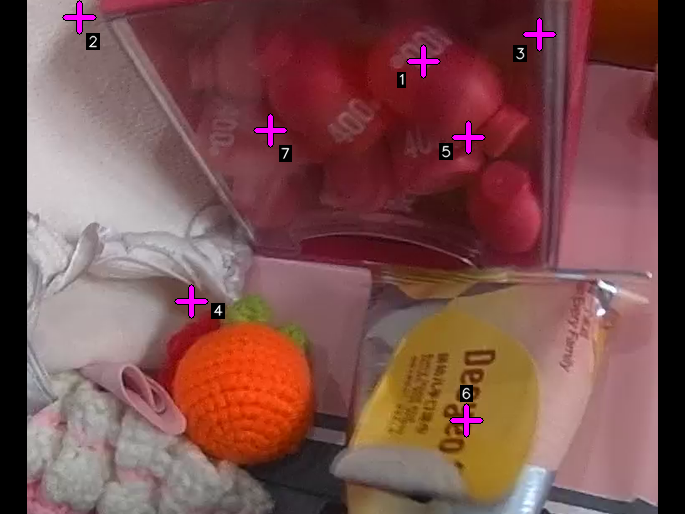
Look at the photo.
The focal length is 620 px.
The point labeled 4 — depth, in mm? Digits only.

201

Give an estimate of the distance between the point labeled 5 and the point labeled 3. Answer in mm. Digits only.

39

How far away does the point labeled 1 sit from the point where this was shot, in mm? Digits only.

145

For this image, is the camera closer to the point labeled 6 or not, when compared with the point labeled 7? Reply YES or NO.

YES

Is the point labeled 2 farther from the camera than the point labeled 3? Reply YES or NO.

YES

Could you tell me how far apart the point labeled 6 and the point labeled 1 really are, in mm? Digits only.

84

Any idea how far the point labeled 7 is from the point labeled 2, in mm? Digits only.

83

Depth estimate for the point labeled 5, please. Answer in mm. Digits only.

156

